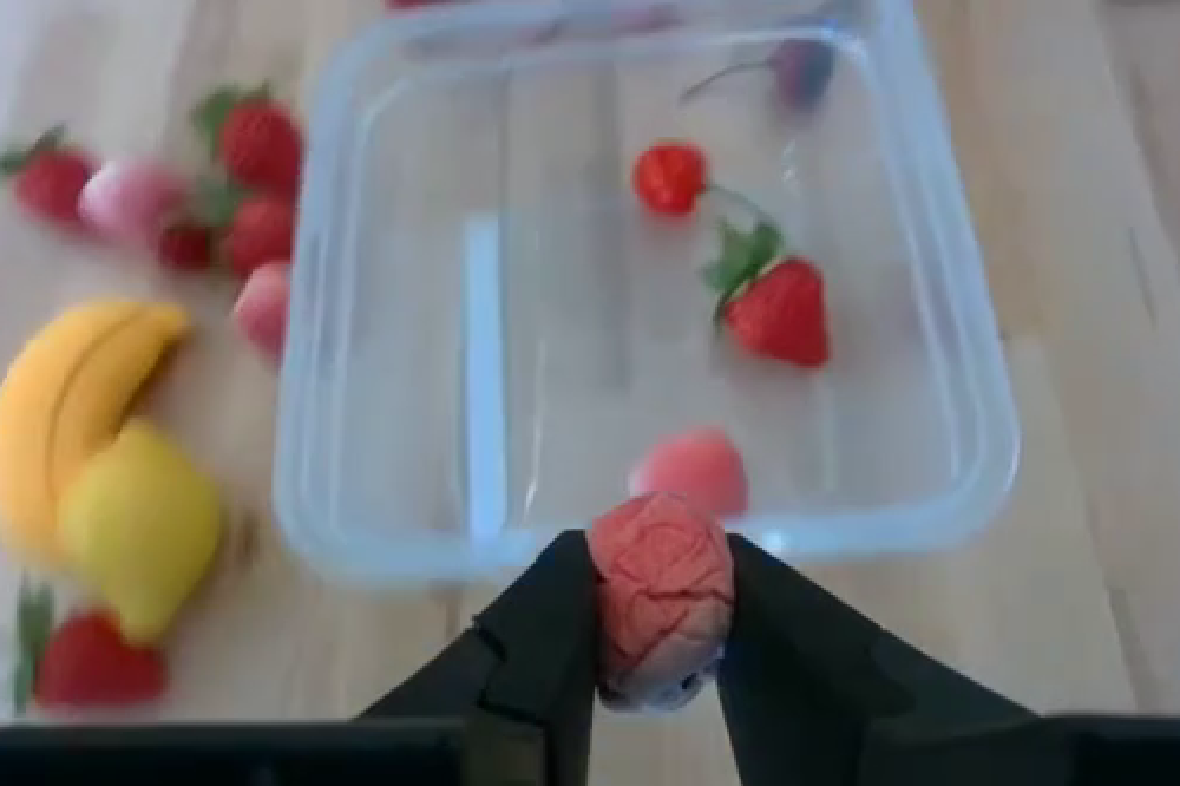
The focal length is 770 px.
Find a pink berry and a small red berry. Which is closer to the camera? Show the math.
Pink berry: at (695, 468), depth: about 21.2 cm
Small red berry: at (666, 175), depth: about 25.9 cm
Compare the depths: 21.2 < 25.9
Closer: pink berry
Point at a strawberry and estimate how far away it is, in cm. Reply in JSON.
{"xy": [782, 308], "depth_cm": 22.5}
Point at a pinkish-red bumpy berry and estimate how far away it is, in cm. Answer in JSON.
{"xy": [659, 598], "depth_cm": 9.1}
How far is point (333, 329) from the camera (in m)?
0.202
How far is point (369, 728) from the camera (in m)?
0.036
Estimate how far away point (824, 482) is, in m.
0.234
